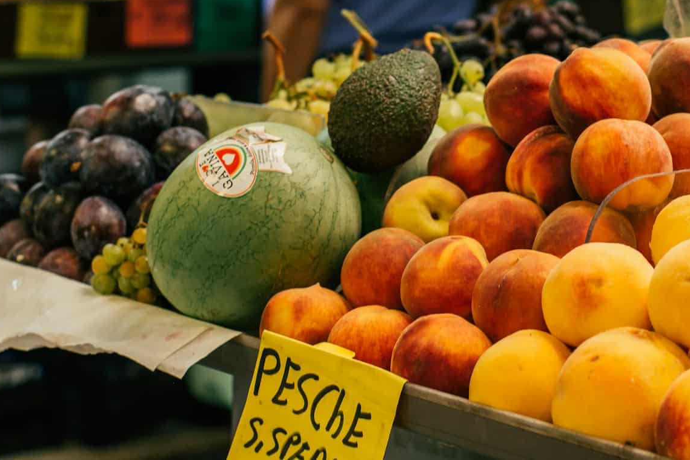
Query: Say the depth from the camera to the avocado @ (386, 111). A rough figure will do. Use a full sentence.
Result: The avocado @ (386, 111) has a depth from the camera of 1.3 metres.
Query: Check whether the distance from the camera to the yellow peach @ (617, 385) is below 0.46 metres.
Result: nope
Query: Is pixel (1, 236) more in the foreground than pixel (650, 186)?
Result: nope
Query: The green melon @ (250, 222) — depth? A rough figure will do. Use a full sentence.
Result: The green melon @ (250, 222) sits 1.3 metres from the camera.
